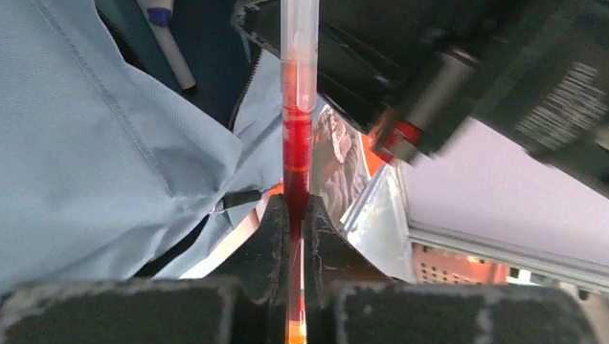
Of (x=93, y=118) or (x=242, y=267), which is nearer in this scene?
(x=242, y=267)

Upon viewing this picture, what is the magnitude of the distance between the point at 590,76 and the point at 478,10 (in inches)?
1.63

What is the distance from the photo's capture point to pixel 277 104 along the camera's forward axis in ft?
1.043

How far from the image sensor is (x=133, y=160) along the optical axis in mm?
251

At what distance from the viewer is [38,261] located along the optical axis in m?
0.201

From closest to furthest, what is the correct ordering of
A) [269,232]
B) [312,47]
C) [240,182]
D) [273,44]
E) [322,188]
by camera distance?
[269,232] < [312,47] < [273,44] < [240,182] < [322,188]

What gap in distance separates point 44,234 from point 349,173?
0.371 metres

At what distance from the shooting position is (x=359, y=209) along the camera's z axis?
0.606 m

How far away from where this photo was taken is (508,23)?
0.124m

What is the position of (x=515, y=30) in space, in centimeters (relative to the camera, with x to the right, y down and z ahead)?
(6.3, -4.2, 12.0)

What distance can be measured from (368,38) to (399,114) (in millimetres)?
34

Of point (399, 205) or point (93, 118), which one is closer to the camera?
point (93, 118)

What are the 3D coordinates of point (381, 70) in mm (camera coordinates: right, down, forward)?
(31, -41, 162)

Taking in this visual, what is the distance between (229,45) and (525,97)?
18.6 centimetres

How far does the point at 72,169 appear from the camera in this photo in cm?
22.3

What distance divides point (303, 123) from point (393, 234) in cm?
65.8

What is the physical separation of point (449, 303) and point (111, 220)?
0.237 meters

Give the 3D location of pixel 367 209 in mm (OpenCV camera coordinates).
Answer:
(96, 57, 636)

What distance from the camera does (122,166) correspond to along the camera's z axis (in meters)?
0.245

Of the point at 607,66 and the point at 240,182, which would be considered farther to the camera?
the point at 240,182

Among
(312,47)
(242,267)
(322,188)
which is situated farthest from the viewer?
(322,188)

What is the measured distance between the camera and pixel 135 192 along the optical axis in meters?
0.251

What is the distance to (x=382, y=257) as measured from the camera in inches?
28.54
